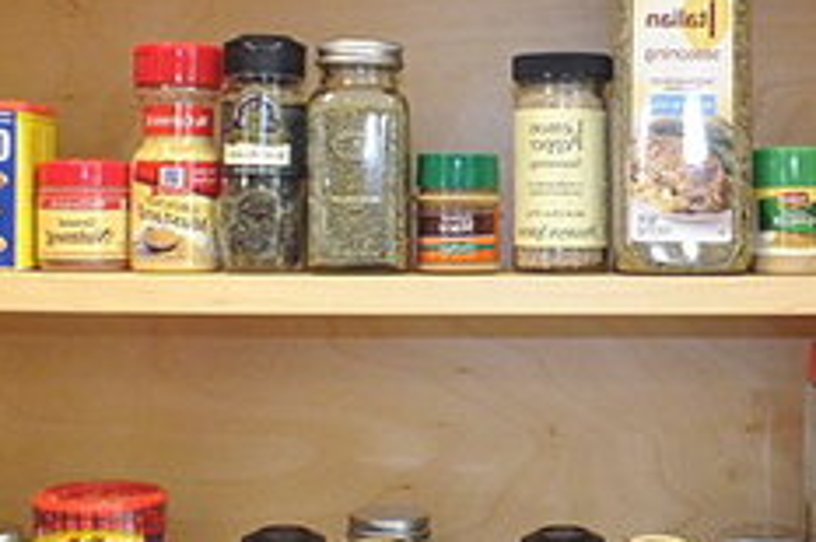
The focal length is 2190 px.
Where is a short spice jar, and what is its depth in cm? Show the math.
Pixel: (460, 215)
Edges: (460, 155), (460, 271)
Size in pixels = 271 - 155 = 116 px
True size ~ 5.6 cm
Depth = focal length * true size / size in pixels = 2190 * 5.6 / 116 = 105.7 cm
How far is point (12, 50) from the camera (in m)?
1.204
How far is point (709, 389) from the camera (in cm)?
119.0
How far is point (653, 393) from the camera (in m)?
1.191
